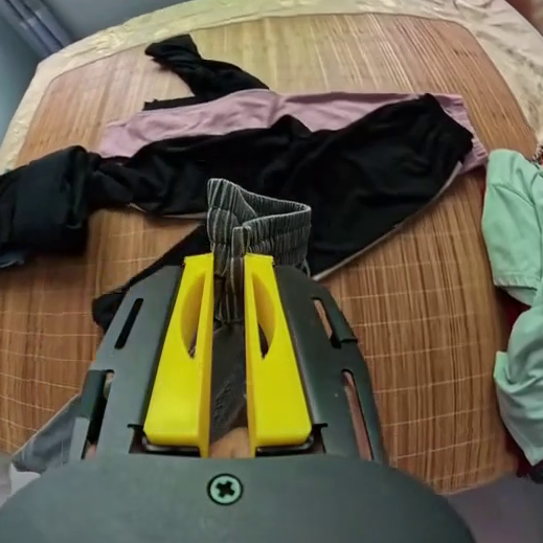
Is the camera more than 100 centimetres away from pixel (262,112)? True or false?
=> False.
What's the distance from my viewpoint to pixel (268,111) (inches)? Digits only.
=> 28.2
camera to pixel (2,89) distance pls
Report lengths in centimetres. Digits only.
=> 128.3
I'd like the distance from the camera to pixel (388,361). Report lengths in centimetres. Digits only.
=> 58.0
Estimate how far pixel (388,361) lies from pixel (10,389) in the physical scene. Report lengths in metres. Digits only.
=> 1.053
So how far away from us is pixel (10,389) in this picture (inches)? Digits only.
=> 24.6
